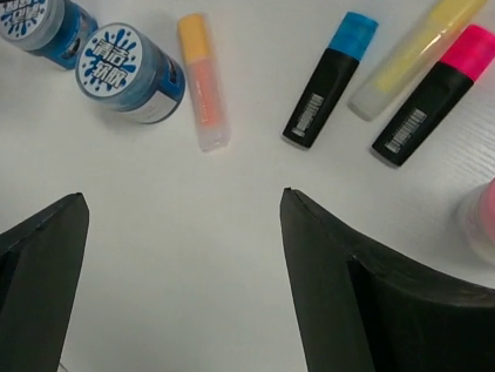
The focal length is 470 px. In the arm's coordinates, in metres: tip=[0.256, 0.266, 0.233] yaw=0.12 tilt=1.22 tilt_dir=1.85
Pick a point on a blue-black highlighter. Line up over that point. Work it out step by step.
Blue-black highlighter: at (339, 62)
Spot straight below the gripper: (313, 250)
Offset right in the picture ≈ 0.035 m
Offset up in the picture ≈ 0.129 m
Picture right, in the arm's axes = (cos(yaw), sin(yaw)) = (cos(0.12), sin(0.12)) = (0.993, 0.120)
Picture up, in the arm's axes = (-sin(yaw), cos(yaw)) = (-0.120, 0.993)
Move = offset right × picture right + offset up × picture up = 0.035 × (0.993, 0.120) + 0.129 × (-0.120, 0.993) = (0.019, 0.132) m
Target = tip + move = (0.256, 0.266) + (0.019, 0.132) = (0.275, 0.398) m
Length of the move = √(0.019² + 0.132²) = 0.133 m
Lined up before the move (within 0.02 m)? 0.133 ≥ 0.02, so no
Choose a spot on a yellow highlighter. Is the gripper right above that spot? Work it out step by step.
Yellow highlighter: at (433, 35)
Spot straight below the gripper: (313, 250)
Offset right in the picture ≈ 0.097 m
Offset up in the picture ≈ 0.135 m
Picture right, in the arm's axes = (cos(yaw), sin(yaw)) = (cos(0.12), sin(0.12)) = (0.993, 0.120)
Picture up, in the arm's axes = (-sin(yaw), cos(yaw)) = (-0.120, 0.993)
Move = offset right × picture right + offset up × picture up = 0.097 × (0.993, 0.120) + 0.135 × (-0.120, 0.993) = (0.080, 0.146) m
Target = tip + move = (0.256, 0.266) + (0.080, 0.146) = (0.336, 0.412) m
Length of the move = √(0.080² + 0.146²) = 0.166 m
Lined up (within 0.02 m)? 0.166 ≥ 0.02, so no
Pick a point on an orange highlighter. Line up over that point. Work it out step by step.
Orange highlighter: at (214, 135)
Spot straight below the gripper: (313, 250)
Offset right in the picture ≈ -0.068 m
Offset up in the picture ≈ 0.092 m
Picture right, in the arm's axes = (cos(yaw), sin(yaw)) = (cos(0.12), sin(0.12)) = (0.993, 0.120)
Picture up, in the arm's axes = (-sin(yaw), cos(yaw)) = (-0.120, 0.993)
Move = offset right × picture right + offset up × picture up = -0.068 × (0.993, 0.120) + 0.092 × (-0.120, 0.993) = (-0.079, 0.083) m
Target = tip + move = (0.256, 0.266) + (-0.079, 0.083) = (0.177, 0.349) m
Length of the move = √((-0.079)² + 0.083²) = 0.115 m
Lined up before the move (within 0.02 m)? 0.115 ≥ 0.02, so no
